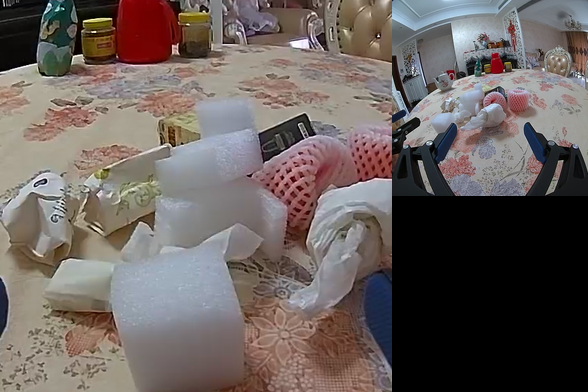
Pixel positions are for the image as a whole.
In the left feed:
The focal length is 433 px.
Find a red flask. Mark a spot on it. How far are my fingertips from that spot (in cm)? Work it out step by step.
Where the fingertips would meet: at (186, 267), depth ≈ 13.1 cm
Red flask: at (144, 16), depth ≈ 100.1 cm
Forward = object depth - fingertip depth = 100.1 - 13.1 = 87.0 cm
Right of the fingertips ≈ -10.2 cm
Down from the fingertips ≈ -36.8 cm
Distance = sqrt(forward^2 + right^2 + down^2) = sqrt(87.0^2 + (-10.2)^2 + (-36.8)^2) = 95.0 cm
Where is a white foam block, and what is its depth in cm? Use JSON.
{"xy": [177, 320], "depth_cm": 19.5}
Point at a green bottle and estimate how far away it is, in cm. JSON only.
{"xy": [56, 36], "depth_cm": 93.2}
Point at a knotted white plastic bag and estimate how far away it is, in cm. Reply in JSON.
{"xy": [356, 230], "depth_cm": 26.7}
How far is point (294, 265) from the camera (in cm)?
32.5
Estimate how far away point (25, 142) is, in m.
0.59
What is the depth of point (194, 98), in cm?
74.8
